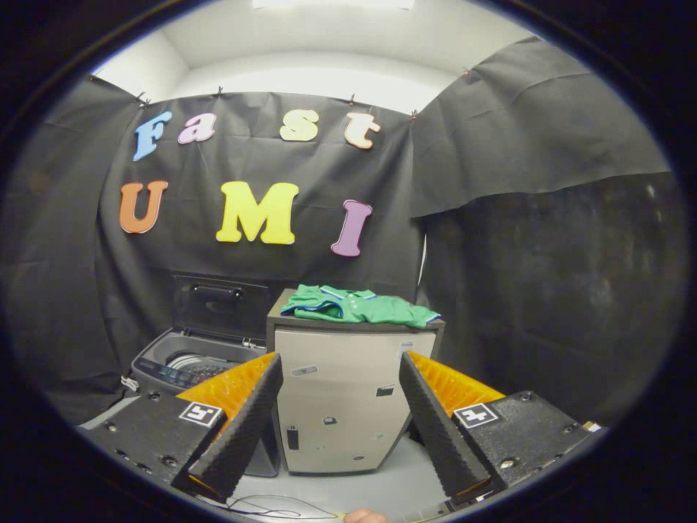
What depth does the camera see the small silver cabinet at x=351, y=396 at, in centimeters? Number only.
46.1
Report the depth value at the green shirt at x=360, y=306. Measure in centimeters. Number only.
52.6
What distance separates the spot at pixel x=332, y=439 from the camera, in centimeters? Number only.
46.9
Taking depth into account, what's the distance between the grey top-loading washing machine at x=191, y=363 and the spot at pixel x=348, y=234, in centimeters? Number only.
90.3
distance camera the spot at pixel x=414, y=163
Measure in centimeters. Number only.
111.1
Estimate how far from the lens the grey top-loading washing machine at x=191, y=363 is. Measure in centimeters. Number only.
56.4
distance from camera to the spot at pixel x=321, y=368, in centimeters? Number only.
44.3
